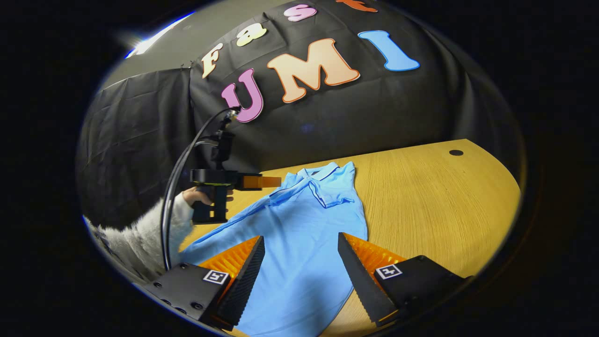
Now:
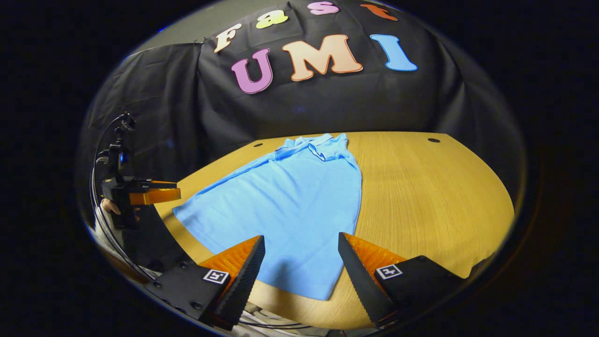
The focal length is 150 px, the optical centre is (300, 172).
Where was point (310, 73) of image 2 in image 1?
[302, 91]
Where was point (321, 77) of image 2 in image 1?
[316, 94]
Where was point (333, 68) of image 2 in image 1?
[326, 81]
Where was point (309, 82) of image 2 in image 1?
[303, 102]
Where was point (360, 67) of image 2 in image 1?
[357, 74]
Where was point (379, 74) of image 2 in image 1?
[380, 79]
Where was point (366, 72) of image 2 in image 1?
[365, 79]
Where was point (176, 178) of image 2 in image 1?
hidden
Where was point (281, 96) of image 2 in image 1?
[277, 122]
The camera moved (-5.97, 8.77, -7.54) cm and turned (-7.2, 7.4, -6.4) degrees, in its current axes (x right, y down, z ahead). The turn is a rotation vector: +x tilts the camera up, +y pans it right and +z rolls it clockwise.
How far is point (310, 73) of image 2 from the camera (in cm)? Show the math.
In image 1: (302, 91)
Lens distortion: too large to triangulate
Depth by eye ≈ 58.1 cm
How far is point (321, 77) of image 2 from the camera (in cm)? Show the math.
In image 1: (316, 94)
Lens distortion: too large to triangulate
Depth by eye ≈ 58.0 cm
